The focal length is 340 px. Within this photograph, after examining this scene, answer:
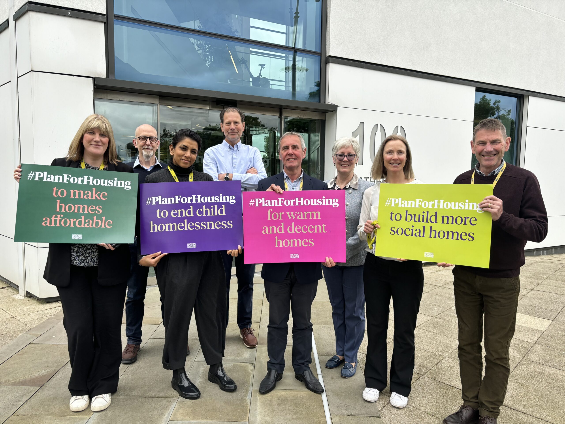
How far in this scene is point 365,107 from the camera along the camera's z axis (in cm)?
725

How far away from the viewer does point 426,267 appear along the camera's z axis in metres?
8.08

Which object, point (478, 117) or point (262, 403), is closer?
point (262, 403)

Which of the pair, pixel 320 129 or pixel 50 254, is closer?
pixel 50 254

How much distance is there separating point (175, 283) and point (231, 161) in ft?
5.11

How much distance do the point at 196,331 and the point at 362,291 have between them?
2.28 m

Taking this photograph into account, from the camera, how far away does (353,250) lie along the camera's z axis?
3.13 m

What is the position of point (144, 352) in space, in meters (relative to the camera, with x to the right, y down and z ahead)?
(-1.49, 1.52, 3.69)

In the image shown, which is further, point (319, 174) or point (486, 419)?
point (319, 174)

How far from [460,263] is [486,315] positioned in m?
0.46

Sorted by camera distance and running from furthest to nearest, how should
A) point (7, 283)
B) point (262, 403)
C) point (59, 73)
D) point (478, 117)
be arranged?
1. point (478, 117)
2. point (7, 283)
3. point (59, 73)
4. point (262, 403)

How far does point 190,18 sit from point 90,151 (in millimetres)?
4605

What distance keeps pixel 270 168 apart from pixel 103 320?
4807 millimetres

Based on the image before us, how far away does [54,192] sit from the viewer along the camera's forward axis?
2.54 m

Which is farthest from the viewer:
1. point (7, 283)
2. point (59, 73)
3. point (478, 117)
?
point (478, 117)

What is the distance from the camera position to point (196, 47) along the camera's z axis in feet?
20.3

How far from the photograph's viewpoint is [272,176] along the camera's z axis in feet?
9.96

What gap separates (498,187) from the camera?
7.97 feet

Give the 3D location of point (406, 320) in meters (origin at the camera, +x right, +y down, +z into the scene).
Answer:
(0.99, 0.87, 2.72)

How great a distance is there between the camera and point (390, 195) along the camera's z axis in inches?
106

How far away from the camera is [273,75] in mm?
6863

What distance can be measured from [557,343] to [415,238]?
3.06 meters

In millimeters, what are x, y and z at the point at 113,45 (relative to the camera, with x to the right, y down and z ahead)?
(-2701, -2652, 5438)
